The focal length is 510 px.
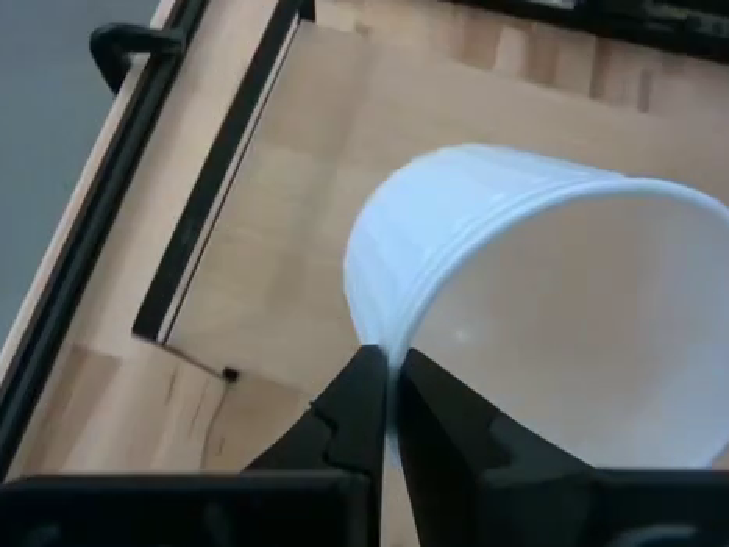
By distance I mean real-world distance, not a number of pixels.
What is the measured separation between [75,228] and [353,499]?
1.454 feet

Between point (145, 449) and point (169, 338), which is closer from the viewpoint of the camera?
point (169, 338)

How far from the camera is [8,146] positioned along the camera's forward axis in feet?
4.528

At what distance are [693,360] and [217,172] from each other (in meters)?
0.193

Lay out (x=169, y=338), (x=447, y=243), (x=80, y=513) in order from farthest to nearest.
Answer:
1. (x=169, y=338)
2. (x=447, y=243)
3. (x=80, y=513)

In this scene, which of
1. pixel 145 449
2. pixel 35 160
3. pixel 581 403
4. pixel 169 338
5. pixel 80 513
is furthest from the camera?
pixel 35 160

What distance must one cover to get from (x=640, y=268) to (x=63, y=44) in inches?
70.90

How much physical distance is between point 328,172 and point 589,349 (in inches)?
6.58

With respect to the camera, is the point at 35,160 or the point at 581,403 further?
the point at 35,160

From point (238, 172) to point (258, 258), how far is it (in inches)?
2.01

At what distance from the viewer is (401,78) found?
28.8cm

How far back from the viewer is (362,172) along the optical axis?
0.269m

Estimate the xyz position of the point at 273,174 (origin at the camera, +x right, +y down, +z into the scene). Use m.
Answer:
(-0.048, -0.052, 0.267)

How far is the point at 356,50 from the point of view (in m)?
0.293

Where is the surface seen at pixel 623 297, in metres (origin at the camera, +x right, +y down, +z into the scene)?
(0.070, 0.007, 0.139)

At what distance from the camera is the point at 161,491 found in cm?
3.4

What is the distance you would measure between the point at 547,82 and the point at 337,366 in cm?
36.2

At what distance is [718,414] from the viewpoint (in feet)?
0.426

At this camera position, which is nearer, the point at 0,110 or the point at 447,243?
the point at 447,243

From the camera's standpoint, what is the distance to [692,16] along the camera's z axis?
454 millimetres

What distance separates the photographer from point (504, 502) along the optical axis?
0.049 metres

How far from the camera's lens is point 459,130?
280mm

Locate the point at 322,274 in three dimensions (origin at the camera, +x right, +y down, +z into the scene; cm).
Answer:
(-2.1, 0.0, 24.7)
